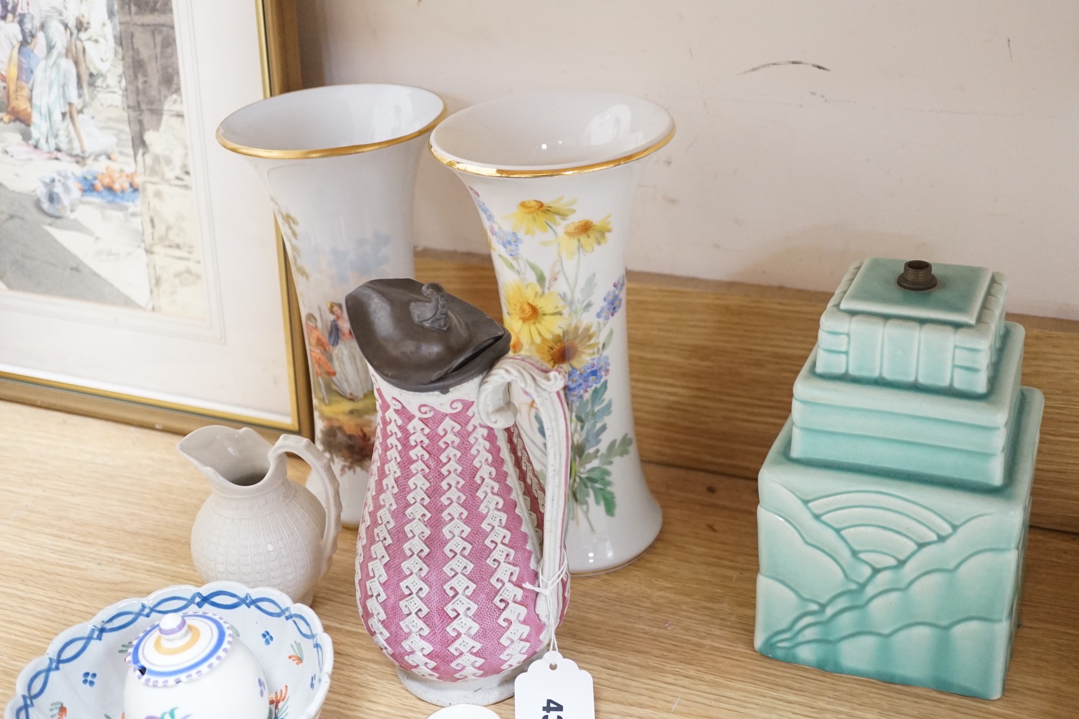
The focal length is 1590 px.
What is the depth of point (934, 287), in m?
0.777
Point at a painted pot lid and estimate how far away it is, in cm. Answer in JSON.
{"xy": [180, 648], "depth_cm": 72.3}
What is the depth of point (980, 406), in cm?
74.1
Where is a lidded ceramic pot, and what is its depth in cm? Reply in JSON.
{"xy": [903, 484], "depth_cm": 76.1}
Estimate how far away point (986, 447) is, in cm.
74.7
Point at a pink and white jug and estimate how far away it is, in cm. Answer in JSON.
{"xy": [456, 496], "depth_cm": 76.3}
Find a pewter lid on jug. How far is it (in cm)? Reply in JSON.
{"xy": [423, 334], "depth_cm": 73.4}
